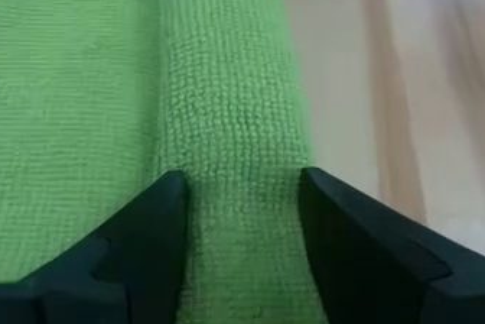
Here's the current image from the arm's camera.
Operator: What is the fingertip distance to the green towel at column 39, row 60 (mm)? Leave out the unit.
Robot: 75
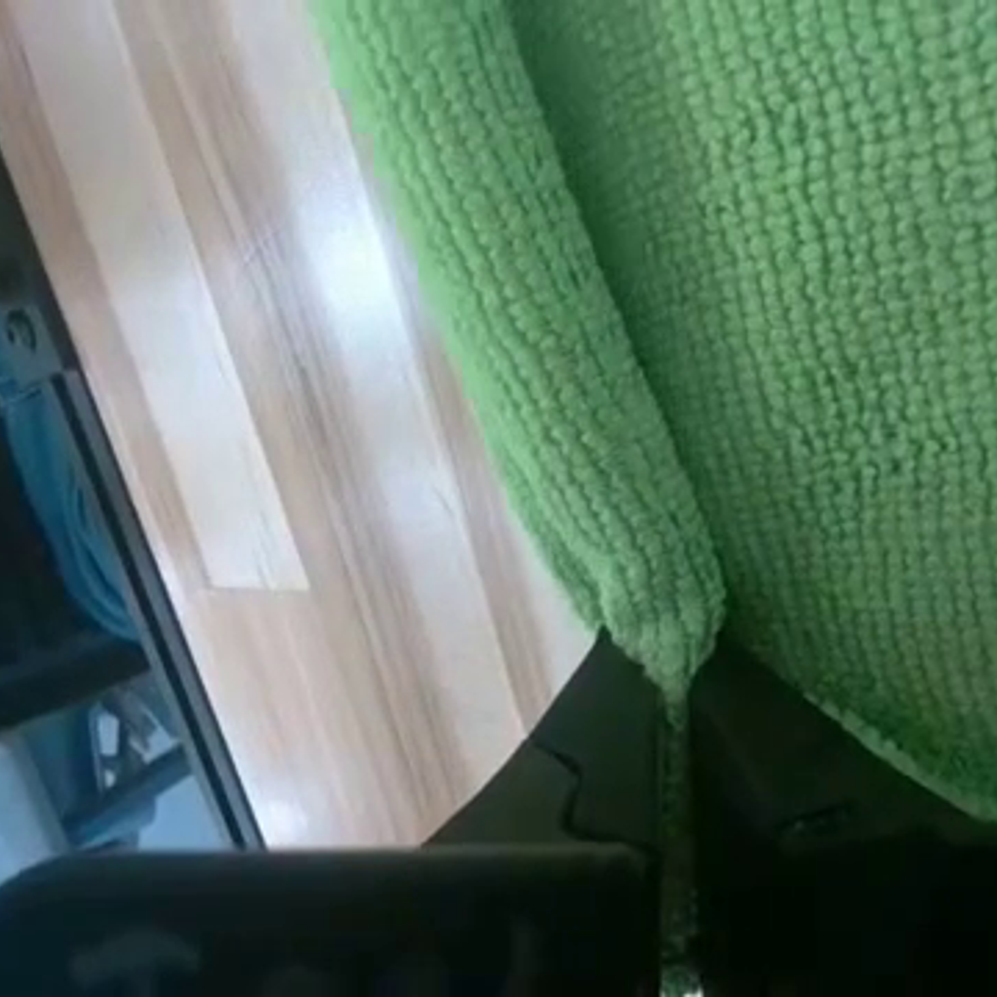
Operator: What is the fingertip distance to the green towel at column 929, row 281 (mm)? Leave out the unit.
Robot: 54
